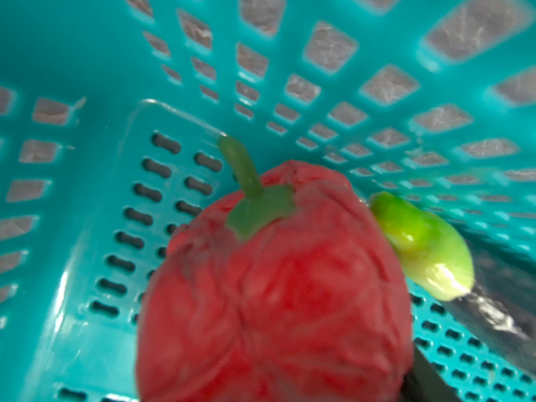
Input: which way to nudge the arm for the teal basket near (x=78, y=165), left or right
Output: left
Input: How far do I need to slide sideways to line up with the red toy pepper, in cm?
Output: left by 1.2 centimeters
Input: Measured only along the gripper's pointing direction, how far away from the fingertips is the teal basket, in cm?
Output: about 1.3 centimeters
Input: In the wrist-mounted camera's frame, is an up or a down shift needed to point at the teal basket?
Output: up
